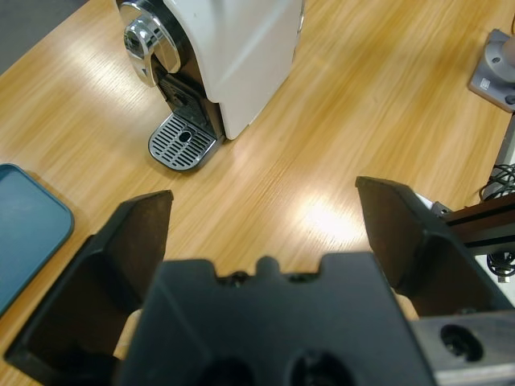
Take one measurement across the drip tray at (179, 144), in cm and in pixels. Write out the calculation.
True size: about 8.8 cm
Edge pixels: (154, 132), (207, 158)
Size in the image = sqrt((207 - 154)^2 + (158 - 132)^2) = 59 px
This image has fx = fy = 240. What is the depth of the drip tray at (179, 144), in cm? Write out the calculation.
Distance = focal length * true size / size in the image = 240 * 8.8 / 59 = 35.8 cm
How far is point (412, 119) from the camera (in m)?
0.412
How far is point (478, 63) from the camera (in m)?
0.451
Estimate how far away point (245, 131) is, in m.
0.392
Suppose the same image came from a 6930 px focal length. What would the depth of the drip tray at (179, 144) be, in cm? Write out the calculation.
Distance = focal length * true size / size in the image = 6930 * 8.8 / 59 = 1033.6 cm
